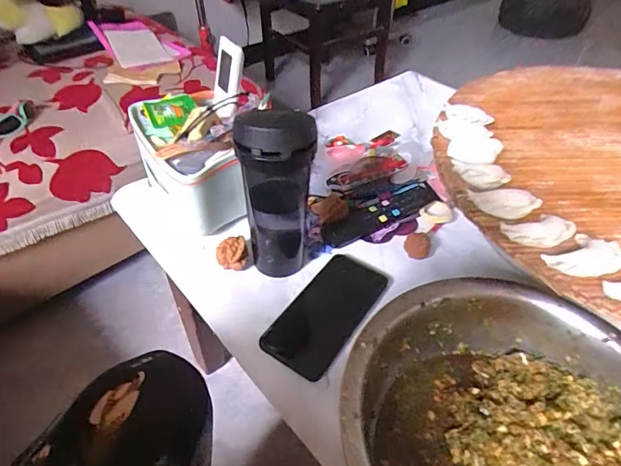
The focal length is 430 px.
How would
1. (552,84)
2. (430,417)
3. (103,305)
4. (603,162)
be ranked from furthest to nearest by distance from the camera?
(103,305)
(552,84)
(603,162)
(430,417)

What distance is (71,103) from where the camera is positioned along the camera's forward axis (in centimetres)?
103.0

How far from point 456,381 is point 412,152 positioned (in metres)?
0.425

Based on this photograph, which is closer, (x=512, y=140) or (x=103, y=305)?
(x=512, y=140)

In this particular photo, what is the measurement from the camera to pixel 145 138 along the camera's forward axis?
0.545m

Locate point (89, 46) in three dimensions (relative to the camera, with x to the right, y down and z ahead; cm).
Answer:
(-65.4, -55.4, 127.8)

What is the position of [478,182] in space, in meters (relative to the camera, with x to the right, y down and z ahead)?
(0.169, -0.051, 0.433)

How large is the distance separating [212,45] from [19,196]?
3.069 feet

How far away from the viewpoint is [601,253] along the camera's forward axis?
0.354 meters

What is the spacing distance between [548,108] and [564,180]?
0.155m

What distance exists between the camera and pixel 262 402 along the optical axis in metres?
0.941

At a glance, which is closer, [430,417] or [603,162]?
[430,417]

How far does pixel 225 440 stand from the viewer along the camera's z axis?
2.966ft

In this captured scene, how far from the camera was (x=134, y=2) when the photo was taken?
5.669 feet

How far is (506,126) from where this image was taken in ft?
1.712

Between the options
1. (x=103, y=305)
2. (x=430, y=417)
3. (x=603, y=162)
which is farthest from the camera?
(x=103, y=305)

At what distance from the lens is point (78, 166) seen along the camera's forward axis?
0.940m

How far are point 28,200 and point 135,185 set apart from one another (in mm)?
365

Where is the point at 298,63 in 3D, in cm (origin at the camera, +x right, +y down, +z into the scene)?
(-5.2, -71.9, 183.3)

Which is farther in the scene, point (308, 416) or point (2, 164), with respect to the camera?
point (2, 164)

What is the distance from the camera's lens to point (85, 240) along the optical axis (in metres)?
1.011

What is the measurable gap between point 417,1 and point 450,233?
2354 millimetres

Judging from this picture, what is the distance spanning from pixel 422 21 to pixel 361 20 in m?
0.758
